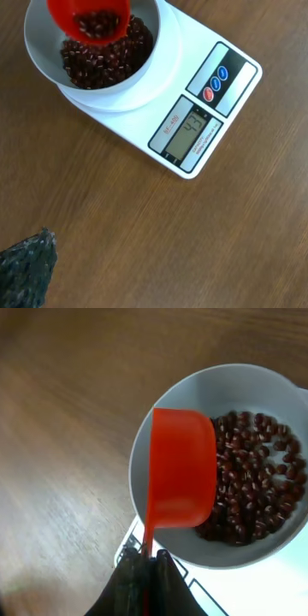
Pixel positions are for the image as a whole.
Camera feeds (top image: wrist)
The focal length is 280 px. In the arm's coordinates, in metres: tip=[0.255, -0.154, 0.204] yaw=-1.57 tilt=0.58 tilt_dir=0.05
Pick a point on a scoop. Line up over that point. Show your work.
Scoop: at (90, 17)
Spot straight below the gripper: (193, 209)
Offset right in the image ≈ -0.081 m
Offset up in the image ≈ 0.156 m
Image right, in the arm's axes = (cos(yaw), sin(yaw)) = (cos(-1.57), sin(-1.57)) = (0.001, -1.000)
Image up, in the arm's axes = (-sin(yaw), cos(yaw)) = (1.000, 0.001)
Move = offset right × image right + offset up × image up = -0.081 × (0.001, -1.000) + 0.156 × (1.000, 0.001) = (0.156, 0.081) m
New position = tip + move = (0.255, -0.154) + (0.156, 0.081) = (0.411, -0.073) m
Distance to move = √(0.156² + 0.081²) = 0.176 m
Lined up before moving (within 0.02 m)? 0.176 ≥ 0.02, so no
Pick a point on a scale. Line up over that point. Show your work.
Scale: at (197, 120)
Spot straight below the gripper: (193, 209)
Offset right in the image ≈ 0.004 m
Offset up in the image ≈ 0.097 m
Image right, in the arm's axes = (cos(yaw), sin(yaw)) = (cos(-1.57), sin(-1.57)) = (0.001, -1.000)
Image up, in the arm's axes = (-sin(yaw), cos(yaw)) = (1.000, 0.001)
Move = offset right × image right + offset up × image up = 0.004 × (0.001, -1.000) + 0.097 × (1.000, 0.001) = (0.097, -0.004) m
New position = tip + move = (0.255, -0.154) + (0.097, -0.004) = (0.352, -0.158) m
Distance to move = √(0.097² + (-0.004)²) = 0.097 m
Lined up before moving (within 0.02 m)? 0.097 ≥ 0.02, so no
